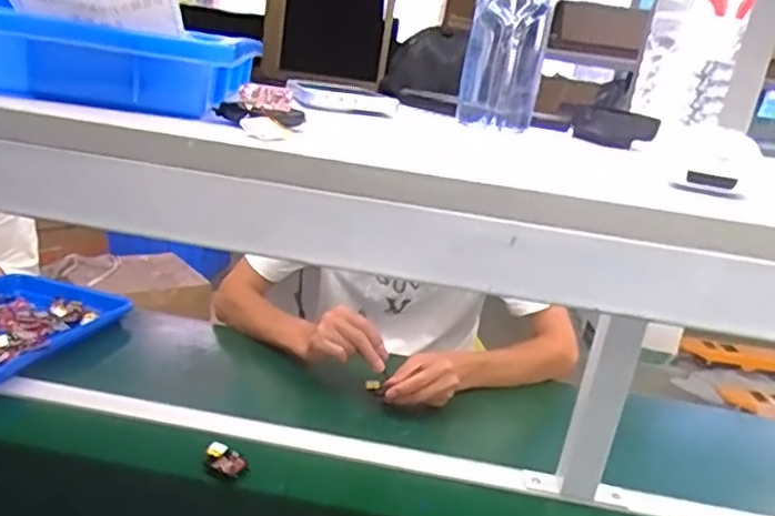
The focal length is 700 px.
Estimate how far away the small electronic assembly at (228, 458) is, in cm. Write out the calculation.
Endpoints: (205, 450), (242, 474)
True span ≈ 5.2 cm
Apparent span = sqrt((242 - 205)^2 + (474 - 450)^2) = 44 px
Distance from the camera = focal length * true span / apparent span = 700 * 5.2 / 44 = 82.7 cm
